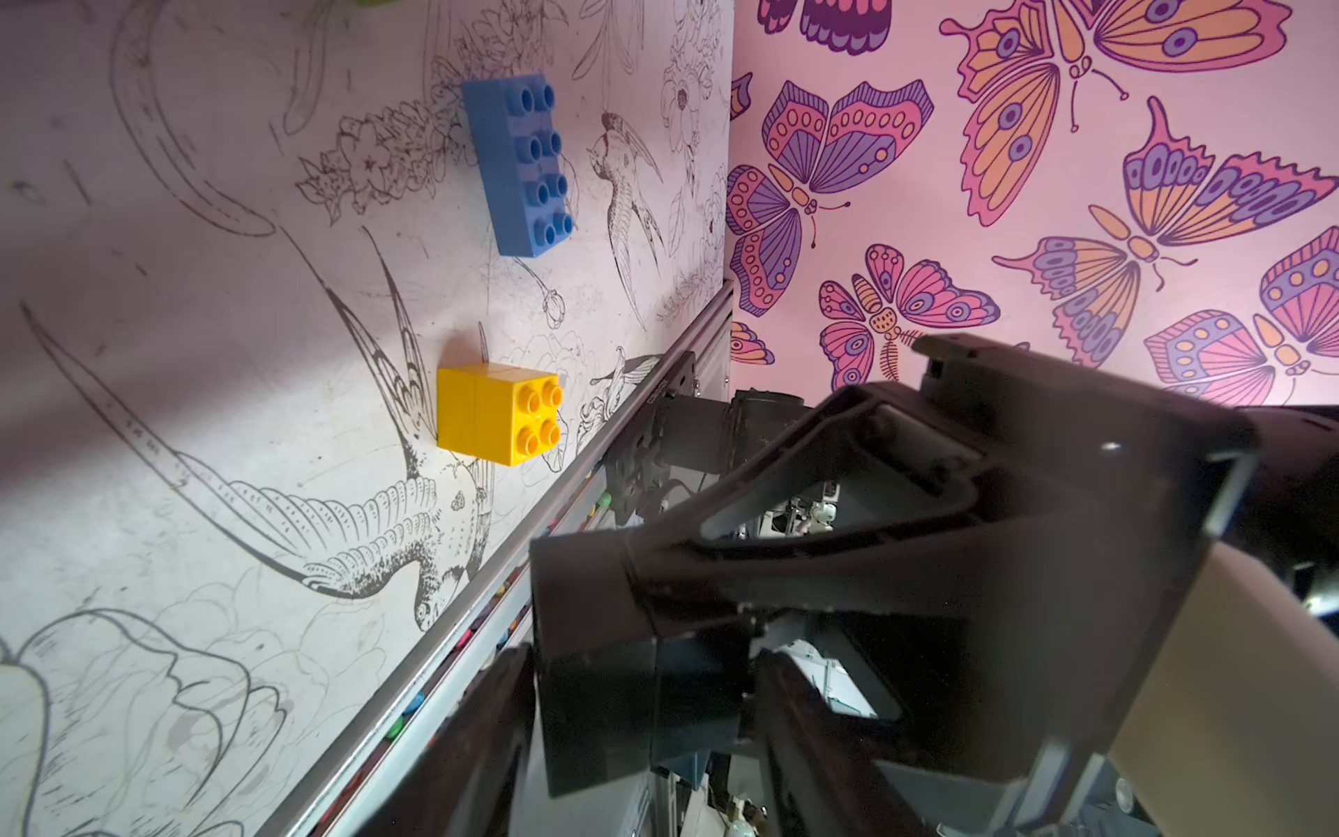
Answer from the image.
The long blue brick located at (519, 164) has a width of 3 centimeters.
